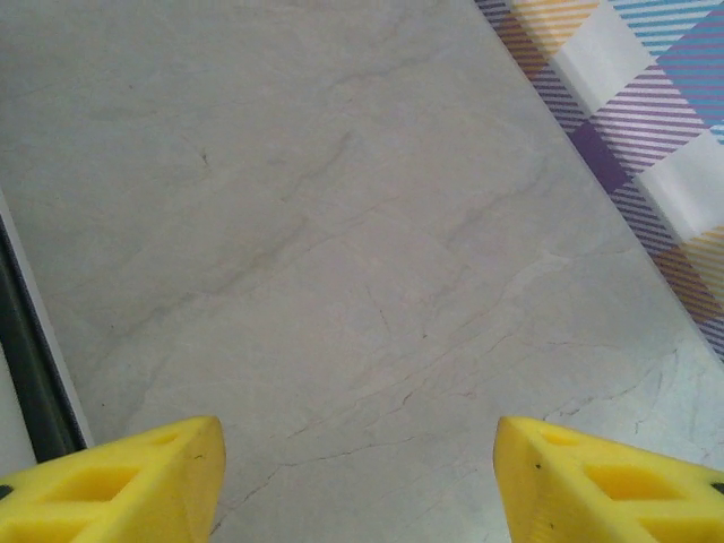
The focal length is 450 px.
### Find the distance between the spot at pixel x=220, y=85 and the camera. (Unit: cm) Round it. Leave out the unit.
36

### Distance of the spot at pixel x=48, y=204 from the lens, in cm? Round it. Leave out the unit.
28

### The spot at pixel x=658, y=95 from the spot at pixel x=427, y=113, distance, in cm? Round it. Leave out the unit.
25

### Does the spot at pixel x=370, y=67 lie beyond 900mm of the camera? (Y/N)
N

